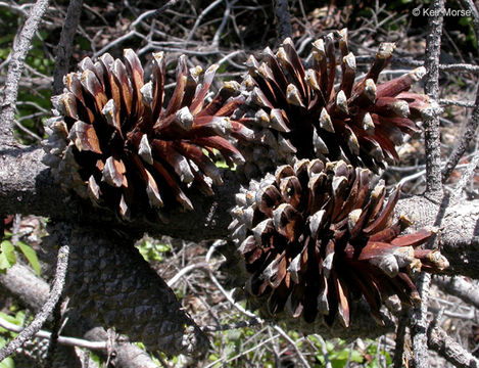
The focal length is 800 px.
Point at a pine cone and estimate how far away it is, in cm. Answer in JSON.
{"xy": [326, 241], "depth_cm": 36.3}
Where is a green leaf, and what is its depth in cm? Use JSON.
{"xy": [30, 256], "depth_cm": 56.7}
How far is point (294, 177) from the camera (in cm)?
36.5
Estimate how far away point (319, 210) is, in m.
0.366
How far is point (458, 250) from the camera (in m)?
0.376
